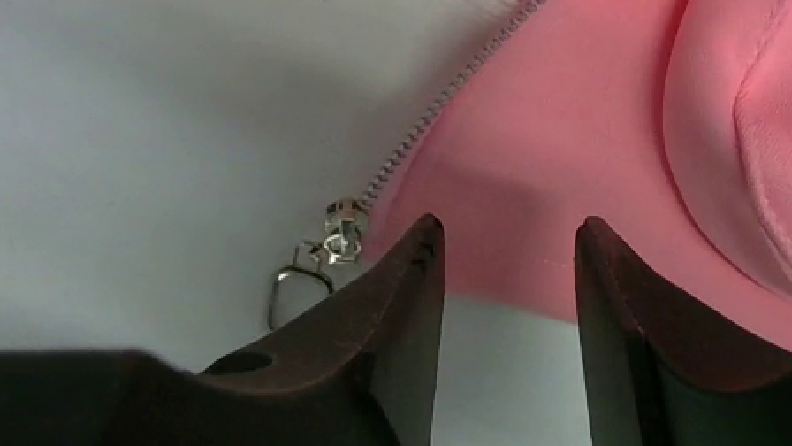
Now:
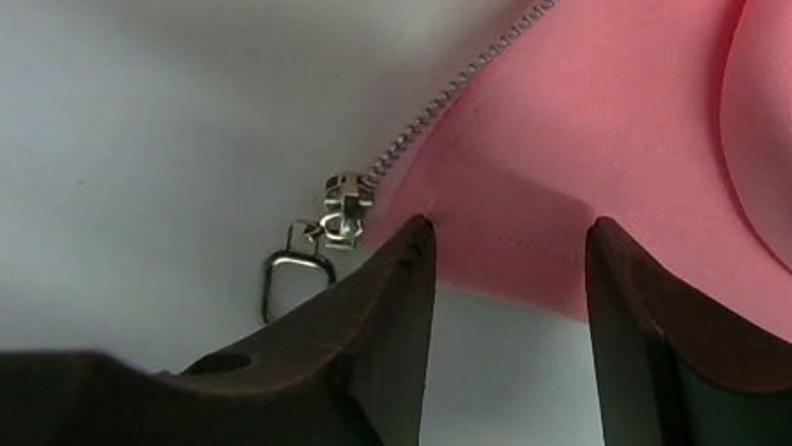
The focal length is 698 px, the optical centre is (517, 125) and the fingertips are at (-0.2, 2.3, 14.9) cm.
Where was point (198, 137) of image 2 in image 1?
[214, 166]
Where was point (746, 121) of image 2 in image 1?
[684, 129]
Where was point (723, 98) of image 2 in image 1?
[664, 110]
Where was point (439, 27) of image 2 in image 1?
[416, 61]
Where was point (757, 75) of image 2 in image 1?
[690, 89]
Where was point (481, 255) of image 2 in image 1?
[471, 259]
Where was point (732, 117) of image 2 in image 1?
[672, 127]
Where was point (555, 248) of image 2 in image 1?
[533, 252]
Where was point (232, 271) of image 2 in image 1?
[242, 285]
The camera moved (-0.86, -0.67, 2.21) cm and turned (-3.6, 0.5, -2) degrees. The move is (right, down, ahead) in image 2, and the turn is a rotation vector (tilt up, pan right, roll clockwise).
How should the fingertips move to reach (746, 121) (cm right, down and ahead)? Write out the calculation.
Match in image 1: (684, 129)
Lens distortion: small
Corrected for the turn = (684, 129) rotated by (3.6, -0.5, 2) degrees = (678, 91)
Parallax in x = 678 - 746 = -68 px
Pixels from centre = 678 - 517 = 161 px
Depth = (focal length * move right - pixels from centre * move ahead) / parallax = (698 * (-0.86) - 161 * 2.21) / (-68) = (-600.28 - 355.81) / (-68) = -956.09 / (-68) = 14.1 cm
Right of the camera = (x - centre x) * depth / focal length = (746 - 517) * 14.1 / 698 = 4.6 cm
Down from the camera = (y - centre y) * depth / focal length = (121 - 125) * 14.1 / 698 = -0.1 cm
Offset = (right, down, depth) - fingertips = (4.6, -0.1, 14.1) - (-0.2, 2.3, 14.9) = (4.8, -2.4, -0.8) cm
Between the fingers? no
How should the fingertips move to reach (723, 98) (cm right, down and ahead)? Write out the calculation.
Match in image 1: (664, 110)
Lens distortion: small
Corrected for the turn = (664, 110) rotated by (3.6, -0.5, 2) degrees = (659, 71)
Parallax in x = 659 - 723 = -64 px
Pixels from centre = 659 - 517 = 142 px
Depth = (focal length * move right - pixels from centre * move ahead) / parallax = (698 * (-0.86) - 142 * 2.21) / (-64) = (-600.28 - 313.82) / (-64) = -914.1 / (-64) = 14.3 cm
Right of the camera = (x - centre x) * depth / focal length = (723 - 517) * 14.3 / 698 = 4.2 cm
Down from the camera = (y - centre y) * depth / focal length = (98 - 125) * 14.3 / 698 = -0.6 cm
Offset = (right, down, depth) - fingertips = (4.2, -0.6, 14.3) - (-0.2, 2.3, 14.9) = (4.4, -2.9, -0.6) cm
Between the fingers? no
